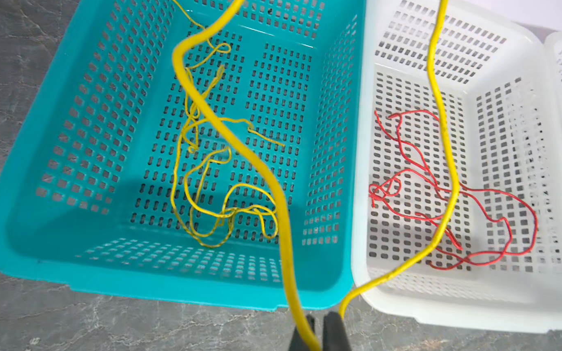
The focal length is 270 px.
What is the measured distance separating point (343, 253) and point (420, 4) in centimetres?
30.5

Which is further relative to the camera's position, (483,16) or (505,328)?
(483,16)

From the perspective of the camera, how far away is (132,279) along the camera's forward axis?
0.20 metres

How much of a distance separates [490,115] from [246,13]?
14.93 inches

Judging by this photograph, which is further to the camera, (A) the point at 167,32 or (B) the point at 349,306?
(A) the point at 167,32

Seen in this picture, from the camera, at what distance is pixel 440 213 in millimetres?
356

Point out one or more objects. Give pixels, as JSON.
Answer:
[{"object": "yellow cable", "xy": [286, 232]}]

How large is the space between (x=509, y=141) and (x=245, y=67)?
1.218 feet

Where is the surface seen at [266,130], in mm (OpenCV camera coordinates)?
(-16, -53, 356)

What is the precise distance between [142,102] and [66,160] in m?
0.11

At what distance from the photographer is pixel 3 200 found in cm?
20.9

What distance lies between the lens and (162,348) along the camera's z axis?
28.7 centimetres

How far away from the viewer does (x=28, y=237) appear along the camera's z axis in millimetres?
217

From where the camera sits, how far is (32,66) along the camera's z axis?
344 mm

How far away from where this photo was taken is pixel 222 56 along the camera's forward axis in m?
0.37

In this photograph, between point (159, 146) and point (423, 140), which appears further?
point (423, 140)

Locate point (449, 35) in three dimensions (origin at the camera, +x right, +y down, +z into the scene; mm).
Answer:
(231, -179, 353)

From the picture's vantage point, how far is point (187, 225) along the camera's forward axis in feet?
1.04
